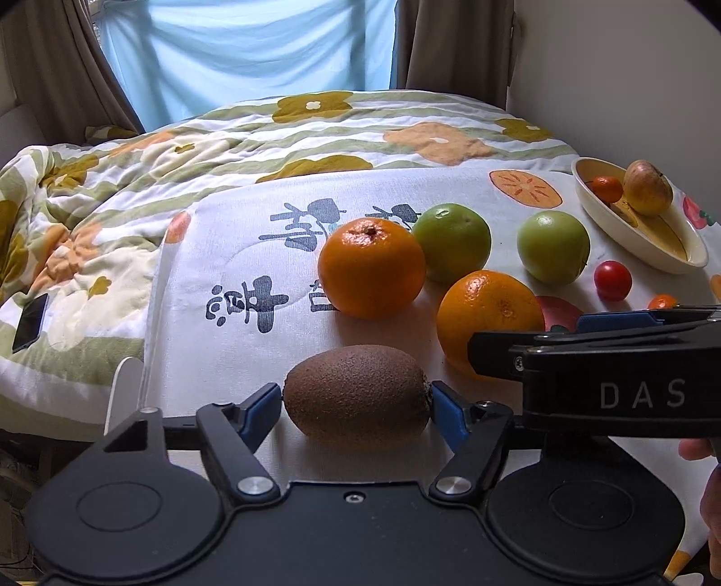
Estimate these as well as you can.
Operator: what is distance of point 270,360 to the camera
[1] 17.8 centimetres
[2] 37.0 centimetres
Robot: 1
Operator: How far is point 566,202 from me, looking through this camera?
[1] 5.6 centimetres
[2] 16.9 centimetres
[3] 29.3 centimetres
[4] 9.7 centimetres
Robot: 3
Operator: Tell me: point 148,431 or point 242,271, which is nearer the camera?
[1] point 148,431
[2] point 242,271
Robot: 1
Operator: I'd like to know the distance between point 70,345 and point 304,309.
[1] 44.9 centimetres
[2] 28.5 centimetres
Robot: 1
